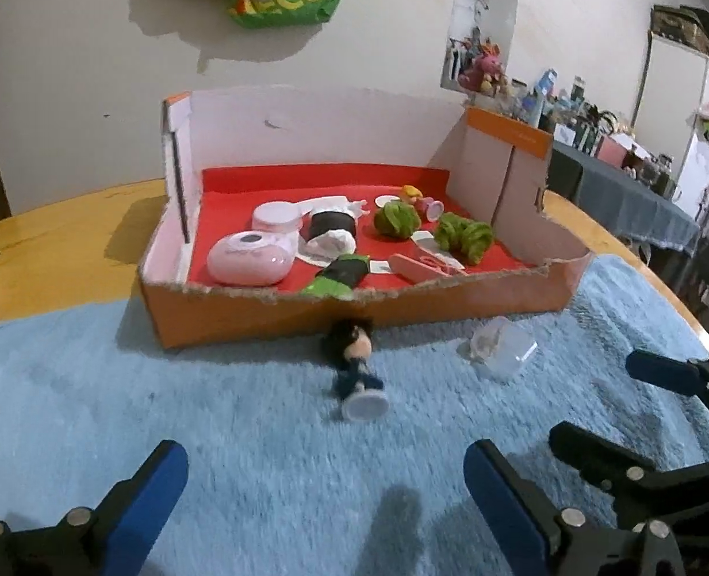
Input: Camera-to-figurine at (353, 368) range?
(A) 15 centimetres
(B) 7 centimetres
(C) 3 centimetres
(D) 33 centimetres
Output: (A) 15 centimetres
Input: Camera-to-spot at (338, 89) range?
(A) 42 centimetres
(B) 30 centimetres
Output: (B) 30 centimetres
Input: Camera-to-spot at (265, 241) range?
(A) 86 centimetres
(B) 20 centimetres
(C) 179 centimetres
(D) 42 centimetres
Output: (B) 20 centimetres
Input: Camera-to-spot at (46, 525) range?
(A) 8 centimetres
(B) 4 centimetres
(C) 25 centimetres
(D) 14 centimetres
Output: (A) 8 centimetres
